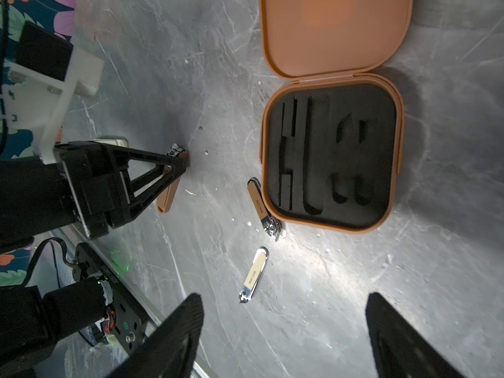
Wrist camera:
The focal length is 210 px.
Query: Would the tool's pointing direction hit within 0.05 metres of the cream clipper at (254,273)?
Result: No
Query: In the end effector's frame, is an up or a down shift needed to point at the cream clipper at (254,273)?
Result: Down
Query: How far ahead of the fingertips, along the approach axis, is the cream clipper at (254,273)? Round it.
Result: 4 inches
